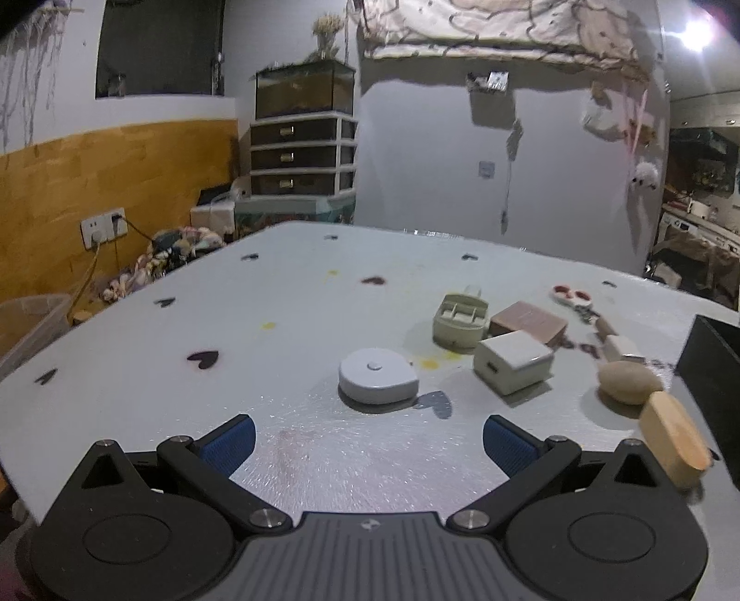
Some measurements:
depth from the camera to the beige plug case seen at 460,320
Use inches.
~12.2 inches.

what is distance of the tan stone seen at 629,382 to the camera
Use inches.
~8.6 inches.

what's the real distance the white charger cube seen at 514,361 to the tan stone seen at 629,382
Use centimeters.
~10.7 centimeters.

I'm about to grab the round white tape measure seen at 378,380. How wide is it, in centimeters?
~5.7 centimeters.

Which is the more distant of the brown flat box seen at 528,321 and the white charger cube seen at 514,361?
The brown flat box.

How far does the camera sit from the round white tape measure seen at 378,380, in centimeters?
~23.8 centimeters.

